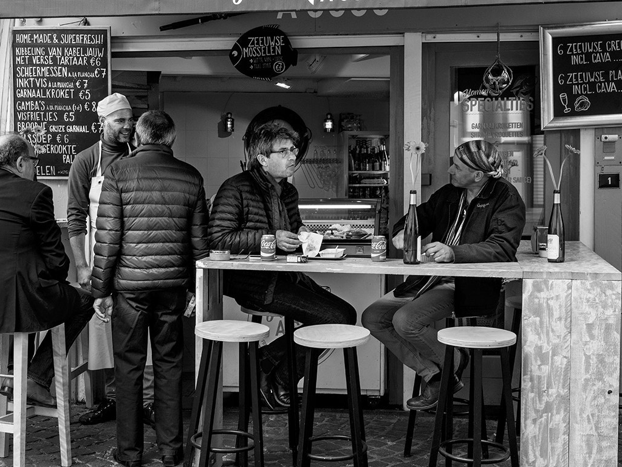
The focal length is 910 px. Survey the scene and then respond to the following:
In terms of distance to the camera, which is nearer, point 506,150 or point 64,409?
point 64,409

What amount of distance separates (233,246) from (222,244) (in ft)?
0.20

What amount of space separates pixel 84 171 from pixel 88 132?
2.00 ft

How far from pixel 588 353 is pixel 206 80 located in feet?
12.2

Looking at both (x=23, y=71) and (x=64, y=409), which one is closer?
(x=64, y=409)

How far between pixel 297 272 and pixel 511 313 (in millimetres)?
1617

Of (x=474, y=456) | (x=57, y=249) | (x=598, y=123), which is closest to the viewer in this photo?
(x=474, y=456)

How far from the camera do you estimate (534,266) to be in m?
4.17

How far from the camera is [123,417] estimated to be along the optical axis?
4677mm

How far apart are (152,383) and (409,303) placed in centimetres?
203

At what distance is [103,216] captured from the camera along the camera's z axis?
459 cm

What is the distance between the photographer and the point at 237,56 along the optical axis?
5.97m

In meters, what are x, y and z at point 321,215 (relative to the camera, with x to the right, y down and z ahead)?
(0.07, -0.12, 6.35)

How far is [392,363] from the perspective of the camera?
5.86 metres

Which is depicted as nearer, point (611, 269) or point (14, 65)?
point (611, 269)

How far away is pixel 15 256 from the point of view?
440cm

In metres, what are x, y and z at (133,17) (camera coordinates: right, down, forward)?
(-1.18, -1.43, 6.11)

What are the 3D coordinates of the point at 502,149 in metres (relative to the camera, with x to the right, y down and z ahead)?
(1.23, -0.54, 5.92)

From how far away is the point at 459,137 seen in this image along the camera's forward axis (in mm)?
5897

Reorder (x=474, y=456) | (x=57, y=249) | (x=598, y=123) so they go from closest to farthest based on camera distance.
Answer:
(x=474, y=456)
(x=57, y=249)
(x=598, y=123)

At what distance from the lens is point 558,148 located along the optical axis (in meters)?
5.85

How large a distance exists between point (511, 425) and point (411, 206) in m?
1.16

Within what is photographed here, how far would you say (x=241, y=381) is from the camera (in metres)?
4.25
